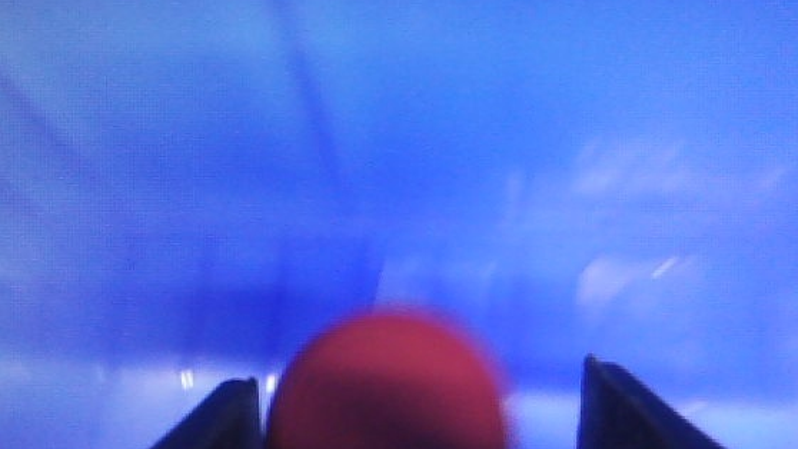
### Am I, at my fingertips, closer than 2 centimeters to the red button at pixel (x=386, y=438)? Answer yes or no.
Yes

